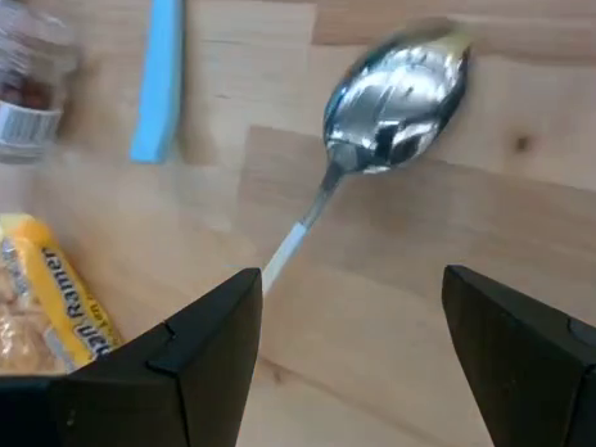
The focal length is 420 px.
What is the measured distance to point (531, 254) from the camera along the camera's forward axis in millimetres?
118

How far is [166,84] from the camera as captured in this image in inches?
6.33

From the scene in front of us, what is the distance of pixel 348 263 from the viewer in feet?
0.478

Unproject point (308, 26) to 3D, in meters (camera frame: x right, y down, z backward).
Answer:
(0.004, -0.068, -0.142)

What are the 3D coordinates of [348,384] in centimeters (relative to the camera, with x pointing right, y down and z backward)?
(1.9, 5.8, -15.1)

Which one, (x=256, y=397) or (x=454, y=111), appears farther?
(x=256, y=397)

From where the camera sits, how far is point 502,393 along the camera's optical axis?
0.252 ft

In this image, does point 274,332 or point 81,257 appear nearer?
point 274,332

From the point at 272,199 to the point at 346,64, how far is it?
2.13 inches

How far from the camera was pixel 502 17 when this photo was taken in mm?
115

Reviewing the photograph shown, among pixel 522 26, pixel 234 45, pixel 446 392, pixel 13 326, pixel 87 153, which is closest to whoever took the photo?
pixel 522 26

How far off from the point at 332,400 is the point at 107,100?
159 millimetres

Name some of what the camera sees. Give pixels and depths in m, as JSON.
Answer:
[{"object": "metal spoon", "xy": [394, 98], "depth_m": 0.123}]

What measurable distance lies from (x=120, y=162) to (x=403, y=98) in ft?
0.429

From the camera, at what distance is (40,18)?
0.582 ft

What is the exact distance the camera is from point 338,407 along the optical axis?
0.505ft

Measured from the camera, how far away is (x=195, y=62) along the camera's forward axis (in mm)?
166

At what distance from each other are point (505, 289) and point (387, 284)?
0.055 m
